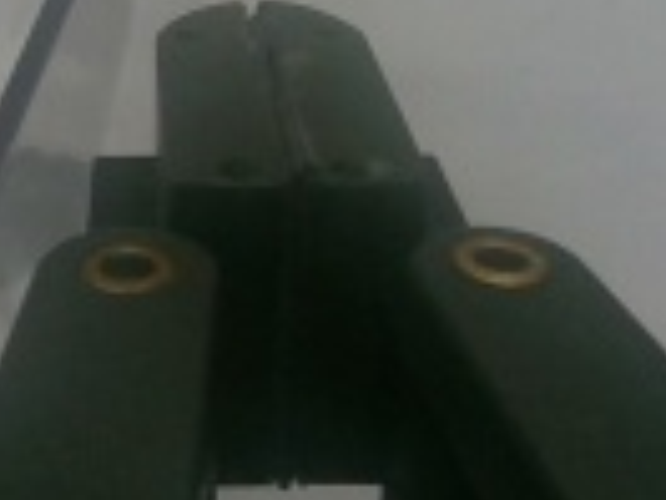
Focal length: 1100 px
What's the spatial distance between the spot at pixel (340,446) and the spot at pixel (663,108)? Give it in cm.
Looks like 10.9 centimeters.
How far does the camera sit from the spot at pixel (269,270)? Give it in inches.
The camera is 3.3 inches from the spot at pixel (269,270).
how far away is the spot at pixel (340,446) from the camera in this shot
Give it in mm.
Depth: 88 millimeters.
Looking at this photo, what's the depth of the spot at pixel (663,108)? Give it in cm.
Its depth is about 17.7 centimeters.
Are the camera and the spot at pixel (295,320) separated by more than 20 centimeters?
No.
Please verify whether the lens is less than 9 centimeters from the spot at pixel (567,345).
Yes.
